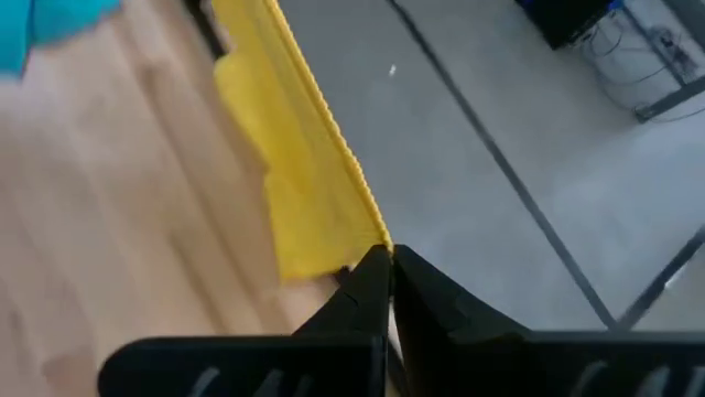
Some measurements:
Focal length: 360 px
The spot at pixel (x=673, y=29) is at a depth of 2.52 m.
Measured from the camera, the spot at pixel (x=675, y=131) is 2.46 m away.
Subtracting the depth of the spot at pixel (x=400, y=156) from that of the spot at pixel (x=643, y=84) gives 0.96 m.
